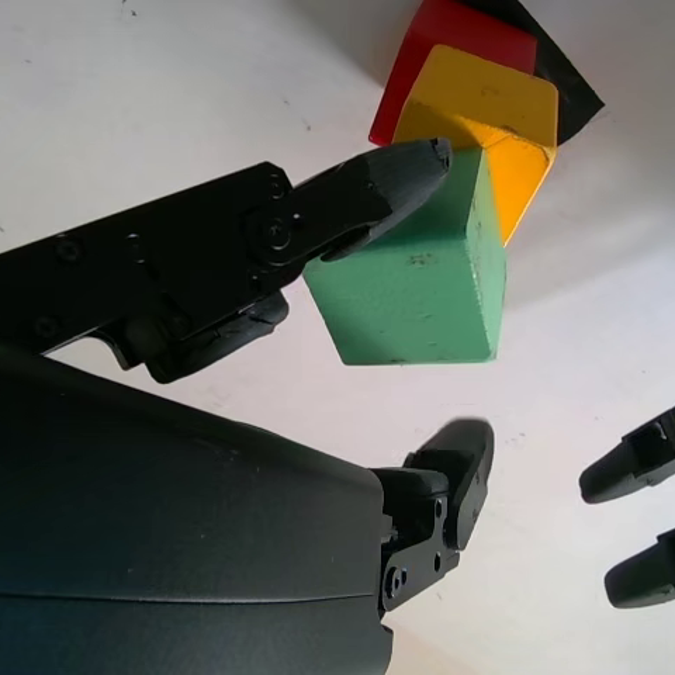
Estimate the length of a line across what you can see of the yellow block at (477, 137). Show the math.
True size ≈ 4.6 cm
Edge pixels: (406, 102), (546, 172)
Size in pixels = √((546 - 406)² + (172 - 102)²) = 157 px
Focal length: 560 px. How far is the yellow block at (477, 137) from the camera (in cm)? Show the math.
Depth = focal length · true size / size in pixels = 560 · 4.6 / 157 = 16.4 cm
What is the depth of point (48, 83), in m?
0.310
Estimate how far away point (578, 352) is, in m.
0.333
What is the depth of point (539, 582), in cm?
52.8
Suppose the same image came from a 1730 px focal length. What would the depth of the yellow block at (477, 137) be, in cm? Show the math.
Depth = focal length · true size / size in pixels = 1730 · 4.6 / 157 = 50.7 cm
